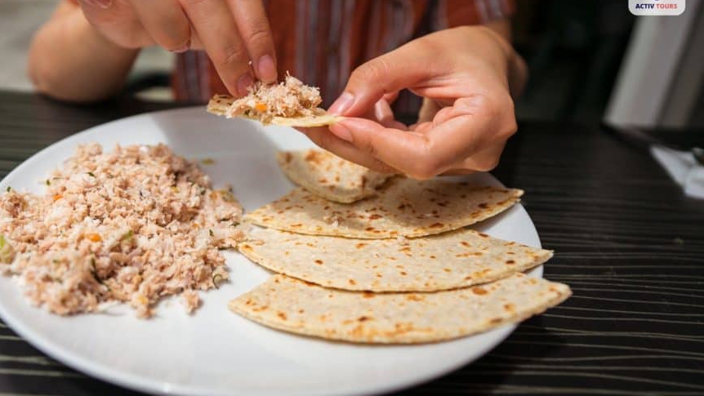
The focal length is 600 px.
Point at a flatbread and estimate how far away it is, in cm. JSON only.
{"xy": [396, 310], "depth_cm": 27.4}
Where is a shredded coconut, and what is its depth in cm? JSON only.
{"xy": [117, 231], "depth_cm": 30.1}
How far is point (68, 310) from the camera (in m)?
0.260
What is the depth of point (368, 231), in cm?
34.1
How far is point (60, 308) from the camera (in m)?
0.259
